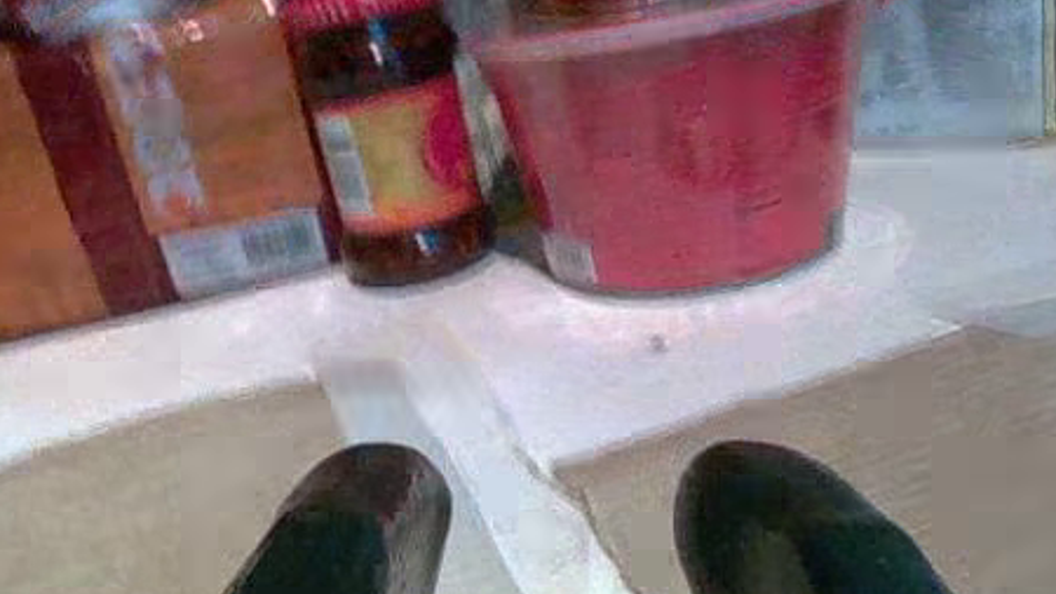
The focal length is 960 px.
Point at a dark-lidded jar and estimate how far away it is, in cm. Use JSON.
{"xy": [374, 41], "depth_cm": 32.6}
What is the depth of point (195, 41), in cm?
35.0
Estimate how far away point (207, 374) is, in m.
0.318
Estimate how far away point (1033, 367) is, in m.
0.219
